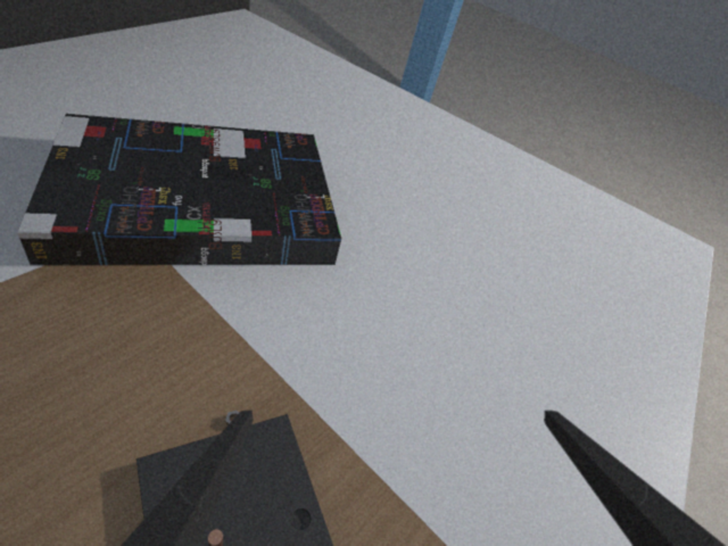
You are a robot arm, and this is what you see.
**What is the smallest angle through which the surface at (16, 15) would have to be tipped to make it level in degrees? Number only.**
90

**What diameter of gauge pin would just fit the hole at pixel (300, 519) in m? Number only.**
0.012

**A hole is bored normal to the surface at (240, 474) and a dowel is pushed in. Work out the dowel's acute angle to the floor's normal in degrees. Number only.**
0

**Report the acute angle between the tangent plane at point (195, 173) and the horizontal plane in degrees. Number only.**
0

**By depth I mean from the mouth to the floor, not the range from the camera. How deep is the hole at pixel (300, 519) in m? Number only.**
0.003

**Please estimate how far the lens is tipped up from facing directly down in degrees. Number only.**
46

